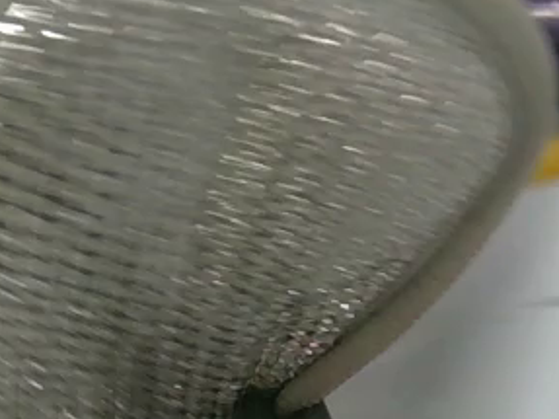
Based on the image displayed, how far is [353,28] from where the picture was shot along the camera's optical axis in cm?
11.5

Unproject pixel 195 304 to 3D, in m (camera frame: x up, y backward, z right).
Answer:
(-0.015, -0.127, -0.013)

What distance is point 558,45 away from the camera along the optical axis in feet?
0.873

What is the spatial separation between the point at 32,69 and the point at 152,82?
1.6cm

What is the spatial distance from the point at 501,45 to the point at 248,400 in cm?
6.8

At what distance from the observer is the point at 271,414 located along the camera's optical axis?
13.2 cm

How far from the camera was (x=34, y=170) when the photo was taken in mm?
117

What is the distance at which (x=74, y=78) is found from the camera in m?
0.114

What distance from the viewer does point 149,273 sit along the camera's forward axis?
0.407 feet

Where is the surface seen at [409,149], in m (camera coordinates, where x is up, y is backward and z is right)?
(0.009, -0.125, 0.019)

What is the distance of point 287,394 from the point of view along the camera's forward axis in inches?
5.29

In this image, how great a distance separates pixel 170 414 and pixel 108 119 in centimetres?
4.7

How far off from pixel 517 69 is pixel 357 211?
30 millimetres

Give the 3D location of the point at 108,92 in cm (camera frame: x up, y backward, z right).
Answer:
(1.5, -11.6, -2.3)

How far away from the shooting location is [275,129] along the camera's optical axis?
121mm

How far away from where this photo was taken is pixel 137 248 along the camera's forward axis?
0.123m

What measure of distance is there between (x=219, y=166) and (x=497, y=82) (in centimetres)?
4.1
